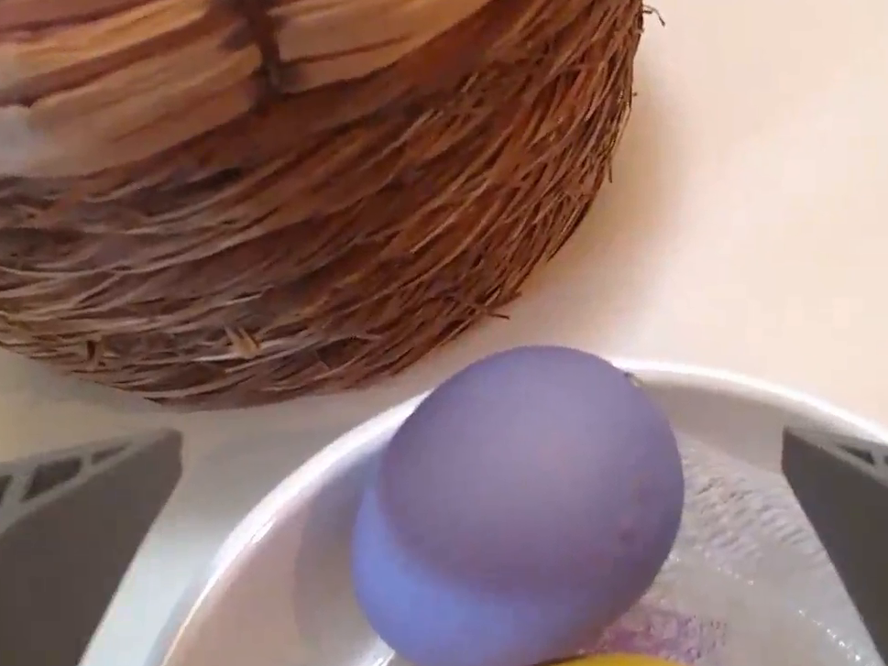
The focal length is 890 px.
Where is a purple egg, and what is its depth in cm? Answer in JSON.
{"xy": [520, 509], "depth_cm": 11.2}
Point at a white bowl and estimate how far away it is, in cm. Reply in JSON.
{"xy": [212, 633], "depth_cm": 12.2}
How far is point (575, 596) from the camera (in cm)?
11.1
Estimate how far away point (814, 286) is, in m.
0.224
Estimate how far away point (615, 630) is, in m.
0.151
